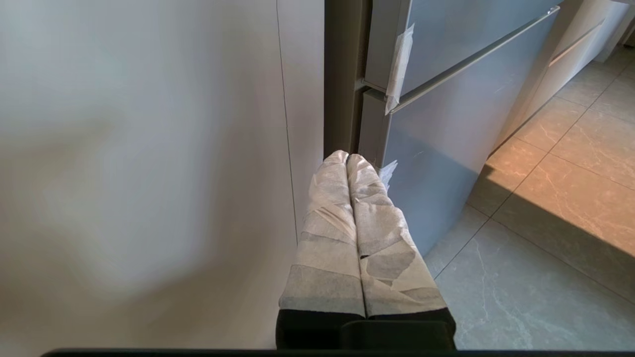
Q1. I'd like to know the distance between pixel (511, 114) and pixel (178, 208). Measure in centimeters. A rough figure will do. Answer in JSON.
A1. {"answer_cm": 136}

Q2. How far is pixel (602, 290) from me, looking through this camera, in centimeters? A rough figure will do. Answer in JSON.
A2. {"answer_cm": 108}

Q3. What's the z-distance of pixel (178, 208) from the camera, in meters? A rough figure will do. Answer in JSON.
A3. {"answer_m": 0.37}

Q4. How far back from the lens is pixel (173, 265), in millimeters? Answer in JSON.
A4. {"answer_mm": 411}

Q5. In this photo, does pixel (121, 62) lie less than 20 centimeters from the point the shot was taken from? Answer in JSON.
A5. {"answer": false}

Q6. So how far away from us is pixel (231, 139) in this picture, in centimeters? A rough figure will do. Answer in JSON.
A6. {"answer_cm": 37}

